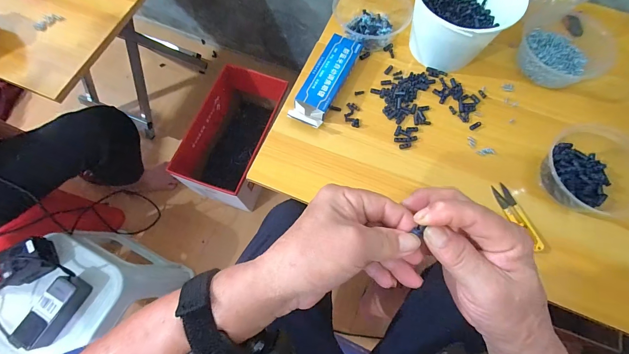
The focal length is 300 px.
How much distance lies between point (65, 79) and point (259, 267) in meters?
0.581

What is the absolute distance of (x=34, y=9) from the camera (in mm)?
631

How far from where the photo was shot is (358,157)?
485mm

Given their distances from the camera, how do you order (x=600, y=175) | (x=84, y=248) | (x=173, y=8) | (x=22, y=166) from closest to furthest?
(x=600, y=175) → (x=22, y=166) → (x=84, y=248) → (x=173, y=8)

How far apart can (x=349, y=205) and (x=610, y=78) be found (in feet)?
2.005

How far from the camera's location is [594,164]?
435 millimetres

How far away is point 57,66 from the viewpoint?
0.548 metres

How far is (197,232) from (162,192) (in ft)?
0.571

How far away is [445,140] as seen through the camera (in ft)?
1.573

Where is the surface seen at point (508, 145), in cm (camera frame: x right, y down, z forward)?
(31.1, -5.1, 47.6)

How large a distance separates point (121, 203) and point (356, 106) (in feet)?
2.760

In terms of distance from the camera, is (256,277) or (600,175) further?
(600,175)

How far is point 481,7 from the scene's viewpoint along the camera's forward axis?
512 mm

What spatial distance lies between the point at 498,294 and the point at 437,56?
440mm

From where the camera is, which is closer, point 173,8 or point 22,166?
point 22,166

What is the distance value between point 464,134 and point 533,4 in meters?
0.316

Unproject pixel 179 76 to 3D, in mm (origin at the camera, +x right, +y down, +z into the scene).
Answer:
(-564, -418, 1235)

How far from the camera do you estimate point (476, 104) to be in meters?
0.501

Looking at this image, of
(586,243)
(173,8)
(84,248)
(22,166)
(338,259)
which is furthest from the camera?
(173,8)

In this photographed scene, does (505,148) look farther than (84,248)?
No

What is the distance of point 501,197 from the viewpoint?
44.8 cm

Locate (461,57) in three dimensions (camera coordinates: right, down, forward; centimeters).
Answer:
(25.3, -20.6, 50.9)

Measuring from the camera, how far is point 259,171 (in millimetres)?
482
